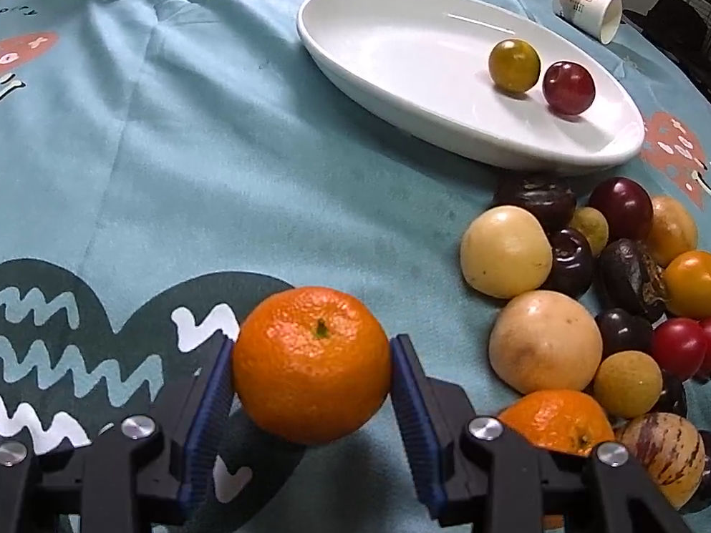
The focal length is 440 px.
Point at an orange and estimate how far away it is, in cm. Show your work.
Pixel: (311, 351)
Opposite edges: (232, 368), (390, 362)
Span in pixels = sqrt((390 - 232)**2 + (368 - 362)**2) = 158 px
Actual span ~ 4.1 cm
Depth = focal length * actual span / span in pixels = 440 * 4.1 / 158 = 11.4 cm
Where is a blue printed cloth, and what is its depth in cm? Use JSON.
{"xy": [93, 179], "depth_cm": 19.2}
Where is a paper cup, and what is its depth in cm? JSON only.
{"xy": [594, 12], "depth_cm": 41.2}
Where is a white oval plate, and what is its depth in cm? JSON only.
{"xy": [407, 51], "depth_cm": 30.8}
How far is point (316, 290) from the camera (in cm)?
12.2
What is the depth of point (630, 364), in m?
0.121
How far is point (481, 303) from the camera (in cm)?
17.1
